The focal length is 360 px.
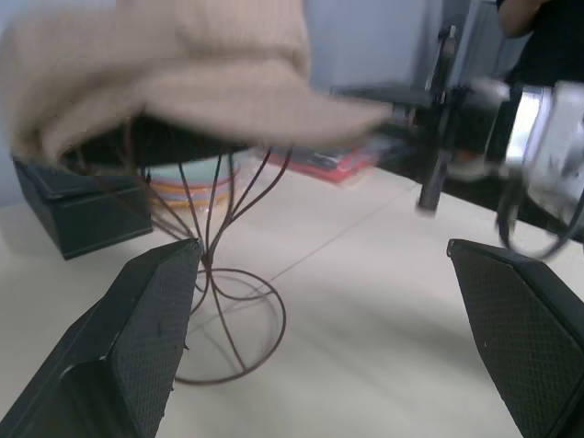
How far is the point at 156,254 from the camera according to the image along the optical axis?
0.272ft

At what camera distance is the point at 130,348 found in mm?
61

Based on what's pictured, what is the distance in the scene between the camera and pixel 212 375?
0.370 meters

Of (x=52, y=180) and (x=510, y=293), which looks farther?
(x=52, y=180)

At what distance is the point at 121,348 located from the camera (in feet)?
0.193

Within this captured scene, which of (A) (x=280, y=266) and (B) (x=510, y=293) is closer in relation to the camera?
(B) (x=510, y=293)

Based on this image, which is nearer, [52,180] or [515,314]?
[515,314]

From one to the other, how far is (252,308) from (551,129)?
354 millimetres

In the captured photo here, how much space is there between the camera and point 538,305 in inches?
2.60

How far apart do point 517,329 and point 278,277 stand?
0.446 meters

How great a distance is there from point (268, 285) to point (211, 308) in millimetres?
83

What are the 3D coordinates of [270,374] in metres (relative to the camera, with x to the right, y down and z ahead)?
(-0.022, 0.161, 0.375)

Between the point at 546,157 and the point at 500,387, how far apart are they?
0.201 meters

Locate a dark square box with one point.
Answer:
(76, 206)

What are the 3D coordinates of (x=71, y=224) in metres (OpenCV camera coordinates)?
(-0.306, 0.008, 0.499)

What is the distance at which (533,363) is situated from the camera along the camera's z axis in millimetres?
68

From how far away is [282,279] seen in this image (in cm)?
50.7

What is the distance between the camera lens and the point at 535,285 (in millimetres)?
68
